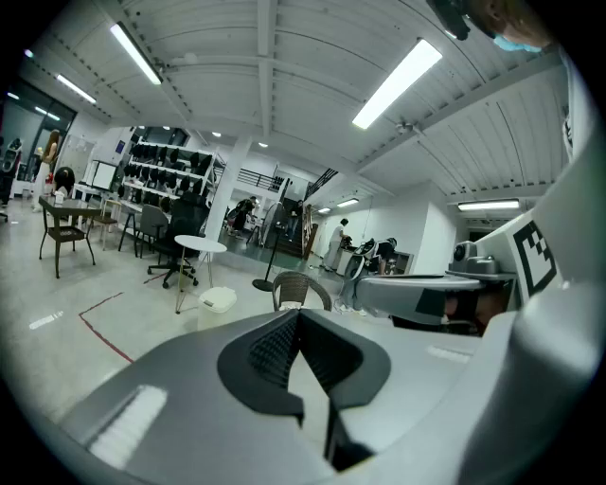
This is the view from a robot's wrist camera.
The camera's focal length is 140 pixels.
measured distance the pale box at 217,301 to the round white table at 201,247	49 cm
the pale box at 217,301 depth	85 cm
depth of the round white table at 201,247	105 cm
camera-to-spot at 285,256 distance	424 cm
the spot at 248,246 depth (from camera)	375 cm
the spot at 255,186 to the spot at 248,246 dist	529 cm
